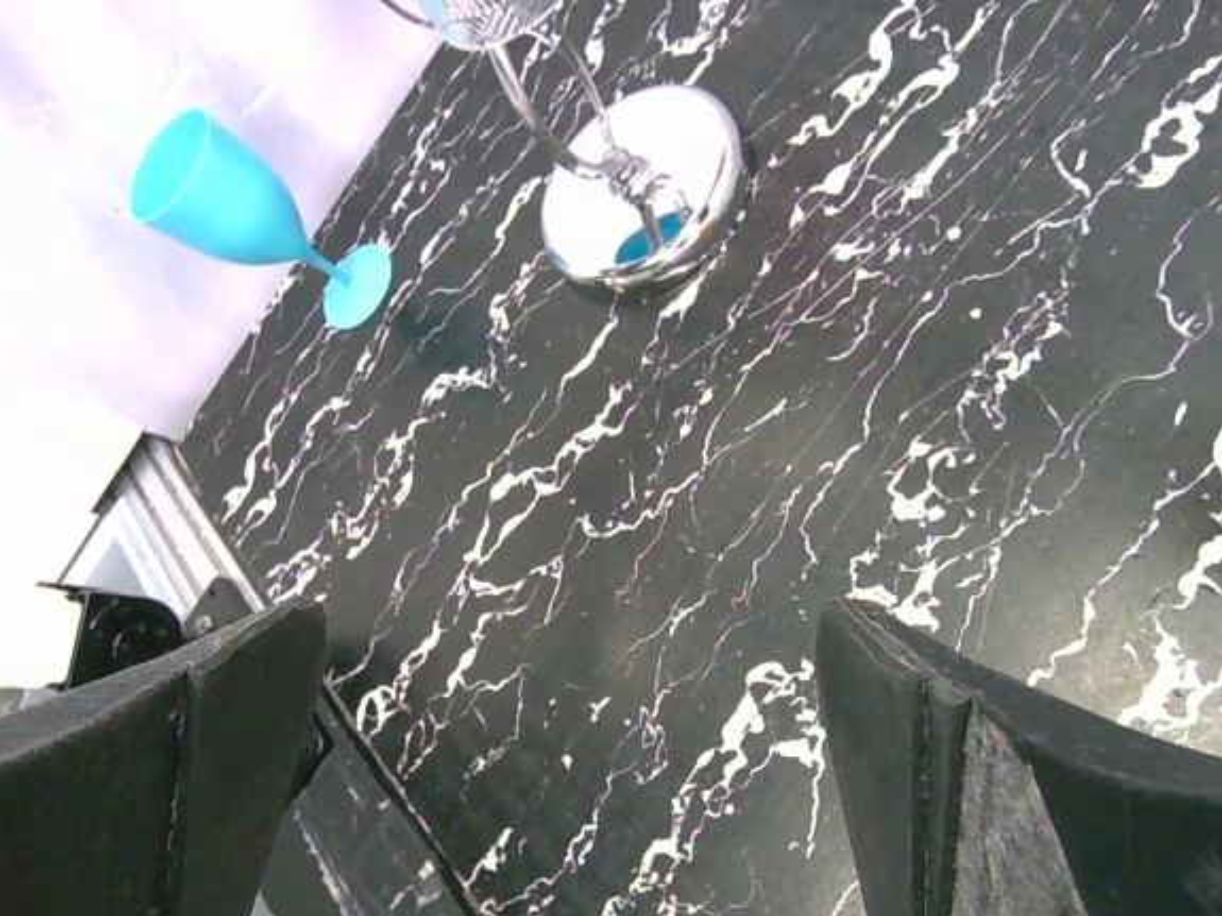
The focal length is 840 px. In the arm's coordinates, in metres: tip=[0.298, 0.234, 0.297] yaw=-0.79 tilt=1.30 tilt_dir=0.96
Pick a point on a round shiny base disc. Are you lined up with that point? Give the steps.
Round shiny base disc: pixel (676, 126)
Spot straight below the gripper: (912, 745)
Error right in the image ≈ -0.082 m
Error up in the image ≈ 0.372 m
Image right, in the arm's axes = (cos(yaw), sin(yaw)) = (cos(-0.79), sin(-0.79)) = (0.704, -0.710)
Image up, in the arm's axes = (-sin(yaw), cos(yaw)) = (0.710, 0.704)
Move = error right · image right + error up · image up = -0.082 · (0.704, -0.710) + 0.372 · (0.710, 0.704) = (0.206, 0.320) m
New position = tip + move = (0.298, 0.234) + (0.206, 0.320) = (0.504, 0.554) m
Length of the move = √(0.206² + 0.320²) = 0.381 m
Lined up (within 0.02 m)? 0.381 ≥ 0.02, so no
